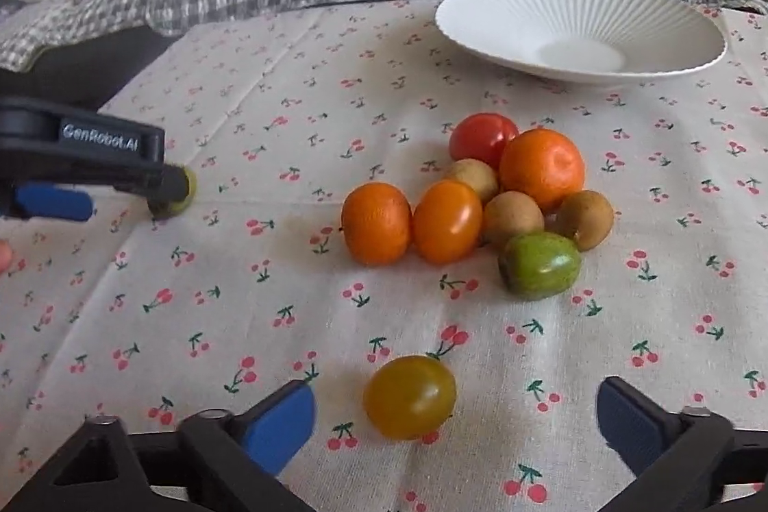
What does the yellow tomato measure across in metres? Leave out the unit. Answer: 0.033
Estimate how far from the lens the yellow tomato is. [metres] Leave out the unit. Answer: 0.165
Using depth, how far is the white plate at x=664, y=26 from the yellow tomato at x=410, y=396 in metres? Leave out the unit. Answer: 0.354
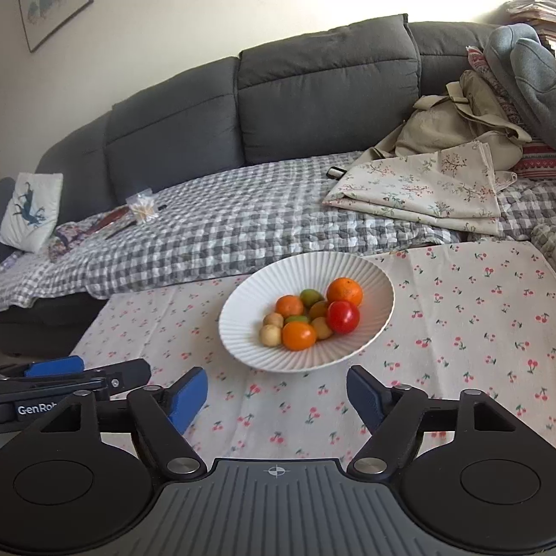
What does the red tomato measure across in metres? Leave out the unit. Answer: 0.037
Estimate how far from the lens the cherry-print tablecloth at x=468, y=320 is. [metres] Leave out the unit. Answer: 0.329
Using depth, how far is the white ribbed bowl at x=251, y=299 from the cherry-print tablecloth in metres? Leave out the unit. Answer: 0.283
